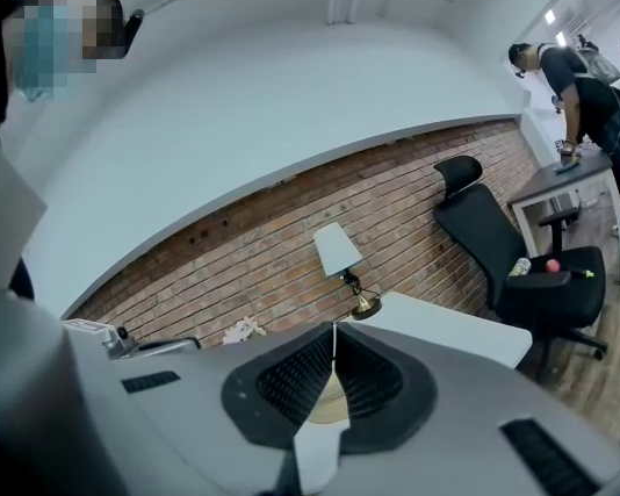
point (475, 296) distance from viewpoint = 748 millimetres
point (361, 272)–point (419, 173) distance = 662 millimetres
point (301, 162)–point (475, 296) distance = 1200 millimetres
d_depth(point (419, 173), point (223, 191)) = 152 millimetres
